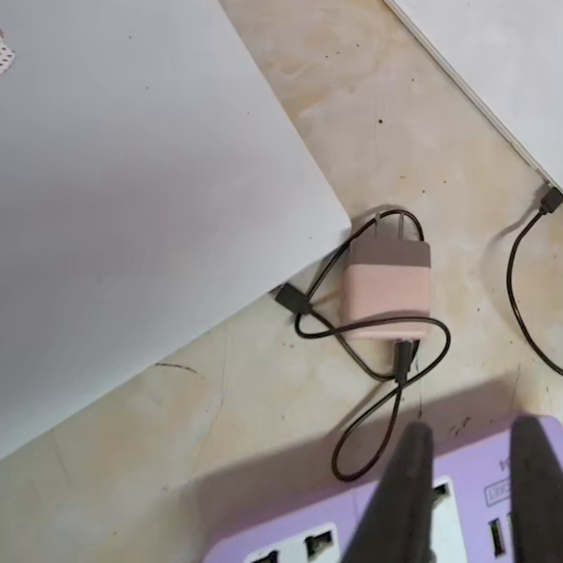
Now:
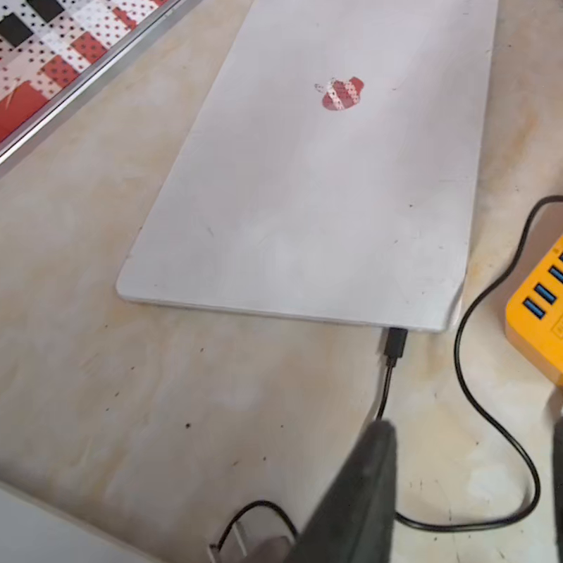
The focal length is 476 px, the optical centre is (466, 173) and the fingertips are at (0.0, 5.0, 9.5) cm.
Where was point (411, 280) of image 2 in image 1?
out of view
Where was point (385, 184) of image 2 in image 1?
out of view
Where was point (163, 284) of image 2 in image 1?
[417, 9]
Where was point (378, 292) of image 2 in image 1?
[561, 157]
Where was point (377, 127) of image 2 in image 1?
out of view
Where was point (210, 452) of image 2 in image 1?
[387, 153]
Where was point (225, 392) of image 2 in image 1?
[415, 123]
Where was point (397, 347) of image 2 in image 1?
[551, 204]
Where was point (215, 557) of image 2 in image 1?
[373, 223]
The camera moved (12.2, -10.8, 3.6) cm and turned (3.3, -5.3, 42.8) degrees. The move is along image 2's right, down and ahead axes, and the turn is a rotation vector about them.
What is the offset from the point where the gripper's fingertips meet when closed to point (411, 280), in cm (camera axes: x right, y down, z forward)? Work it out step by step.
In image 1: out of view, so can't triangulate
Depth: about 27.4 cm
Right of the camera: about -3.2 cm
Down from the camera: about 5.8 cm
Offset = (right, down, depth) - fingertips = (-3.2, 5.8, 27.4) - (0.0, 5.0, 9.5) = (-3.2, 0.8, 17.9) cm
Would closing now pinch that exact spot? no
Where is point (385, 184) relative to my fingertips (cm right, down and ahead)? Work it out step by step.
In image 1: out of view, so can't triangulate
Depth: about 30.8 cm
Right of the camera = (x - centre x) * depth / focal length = (385 - 466) * 30.8 / 476 = -5.2 cm
Down from the camera = (y - centre y) * depth / focal length = (184 - 173) * 30.8 / 476 = 0.7 cm
Offset = (right, down, depth) - fingertips = (-5.2, 0.7, 30.8) - (0.0, 5.0, 9.5) = (-5.2, -4.3, 21.3) cm
Would closing now pinch that exact spot? no
